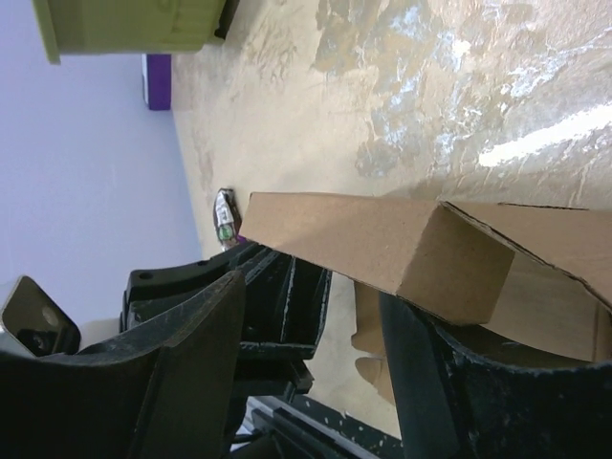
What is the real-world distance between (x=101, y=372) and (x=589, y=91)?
6.29 inches

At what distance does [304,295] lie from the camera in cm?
20.8

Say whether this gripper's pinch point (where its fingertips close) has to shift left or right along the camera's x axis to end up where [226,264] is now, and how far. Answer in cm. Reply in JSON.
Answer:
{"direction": "left", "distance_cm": 4.7}

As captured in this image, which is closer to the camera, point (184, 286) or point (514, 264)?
point (514, 264)

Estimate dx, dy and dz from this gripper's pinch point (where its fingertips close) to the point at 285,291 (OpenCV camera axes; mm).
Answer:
(-14, 12, 54)

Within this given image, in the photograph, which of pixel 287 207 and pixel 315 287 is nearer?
pixel 287 207

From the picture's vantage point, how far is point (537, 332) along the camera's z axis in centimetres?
15.5

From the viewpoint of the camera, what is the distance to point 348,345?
0.961 ft

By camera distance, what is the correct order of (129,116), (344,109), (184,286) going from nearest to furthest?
(184,286) < (344,109) < (129,116)

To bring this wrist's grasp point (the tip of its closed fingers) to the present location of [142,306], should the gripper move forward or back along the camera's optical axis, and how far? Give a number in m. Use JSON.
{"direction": "forward", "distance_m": 0.031}

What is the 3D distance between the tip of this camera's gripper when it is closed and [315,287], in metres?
0.063

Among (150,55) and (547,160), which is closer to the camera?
(547,160)

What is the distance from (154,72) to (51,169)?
23.8 cm

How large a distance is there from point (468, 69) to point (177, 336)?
160 mm

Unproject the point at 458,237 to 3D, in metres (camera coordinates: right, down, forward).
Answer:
(0.037, 0.001, 0.096)

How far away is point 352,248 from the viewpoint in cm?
11.1

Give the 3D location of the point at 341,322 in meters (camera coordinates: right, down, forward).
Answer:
(0.022, 0.069, 0.296)

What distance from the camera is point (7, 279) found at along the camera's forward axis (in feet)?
1.881

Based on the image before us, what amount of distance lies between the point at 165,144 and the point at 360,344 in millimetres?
599

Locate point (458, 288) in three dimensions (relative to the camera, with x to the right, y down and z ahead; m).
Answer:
(0.038, 0.014, 0.099)

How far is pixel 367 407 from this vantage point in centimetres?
28.3

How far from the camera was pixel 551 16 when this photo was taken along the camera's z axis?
0.133 metres

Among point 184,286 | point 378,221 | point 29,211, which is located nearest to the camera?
point 378,221

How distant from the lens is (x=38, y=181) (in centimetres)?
61.2

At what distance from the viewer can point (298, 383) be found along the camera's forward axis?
198mm

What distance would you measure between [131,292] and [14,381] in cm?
16.7

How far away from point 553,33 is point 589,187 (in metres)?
0.057
